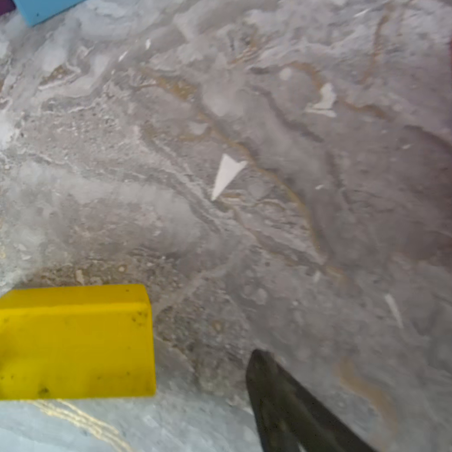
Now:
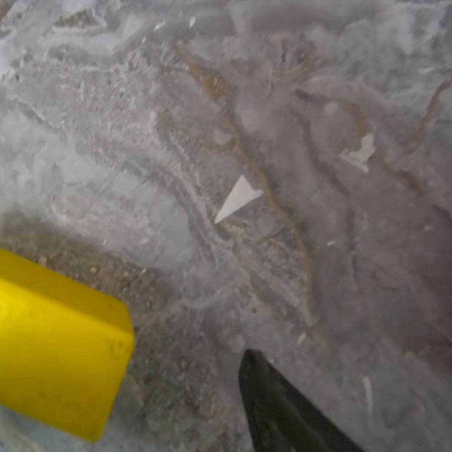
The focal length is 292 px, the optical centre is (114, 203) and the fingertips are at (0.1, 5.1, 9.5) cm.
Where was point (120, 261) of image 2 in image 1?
[141, 256]
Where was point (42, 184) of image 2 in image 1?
[63, 212]
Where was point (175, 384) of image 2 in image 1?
[215, 346]
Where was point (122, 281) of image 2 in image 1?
[147, 271]
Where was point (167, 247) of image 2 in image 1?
[178, 232]
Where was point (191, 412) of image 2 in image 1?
[236, 366]
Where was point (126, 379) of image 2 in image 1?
[169, 349]
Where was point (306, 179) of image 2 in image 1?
[281, 139]
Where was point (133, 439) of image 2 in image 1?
[192, 402]
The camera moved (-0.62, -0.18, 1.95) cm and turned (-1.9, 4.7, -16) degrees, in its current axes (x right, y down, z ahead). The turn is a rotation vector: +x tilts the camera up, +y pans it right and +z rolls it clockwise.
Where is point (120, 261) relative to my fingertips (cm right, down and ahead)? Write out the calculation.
In image 1: (141, 256)
Lens distortion: small, but non-square pixels can throw off triangulation
Depth by eye ≈ 10.4 cm
Right of the camera ≈ 0.2 cm
Down from the camera ≈ 1.9 cm
From the fingertips = (right, down, depth) − fingertips = (0.2, 1.9, 10.4) − (0.1, 5.1, 9.5) = (0.1, -3.2, 0.9) cm
Would closing now pinch that exact spot? no
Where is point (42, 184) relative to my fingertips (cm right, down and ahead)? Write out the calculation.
In image 1: (63, 212)
Lens distortion: small
With the camera's turn undone = (63, 212) rotated by (1.9, -4.7, 16) degrees = (39, 184)
Parallax in x = 39 − 42 = -3 px, too small to triangulate
Depth by eye ≈ 10.3 cm
Right of the camera = (x − centre x) × depth ÷ focal length = (42 − 114) × 10.3 ÷ 292 = -2.5 cm
Down from the camera = (y − centre y) × depth ÷ focal length = (184 − 203) × 10.3 ÷ 292 = -0.7 cm
From the fingertips = (right, down, depth) − fingertips = (-2.5, -0.7, 10.3) − (0.1, 5.1, 9.5) = (-2.6, -5.8, 0.8) cm
Would closing now pinch that exact spot? no
